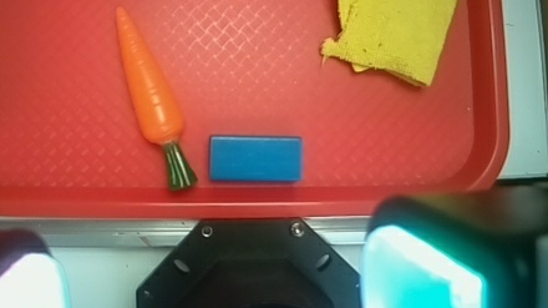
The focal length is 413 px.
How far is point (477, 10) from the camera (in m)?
0.289
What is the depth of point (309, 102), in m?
0.287
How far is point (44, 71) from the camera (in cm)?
28.2
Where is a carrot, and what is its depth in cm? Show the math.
Position in the image: (147, 90)
Edges: (123, 9), (182, 188)
Size in the image = sqrt((182 - 123)^2 + (188 - 9)^2) = 188 px
Physical size ≈ 13.0 cm
Distance from the camera = focal length * physical size / size in the image = 413 * 13.0 / 188 = 28.6 cm
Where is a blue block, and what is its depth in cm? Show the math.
Position in the image: (256, 158)
Edges: (209, 159), (302, 159)
Size in the image = 302 - 209 = 93 px
Physical size ≈ 6.1 cm
Distance from the camera = focal length * physical size / size in the image = 413 * 6.1 / 93 = 27.1 cm
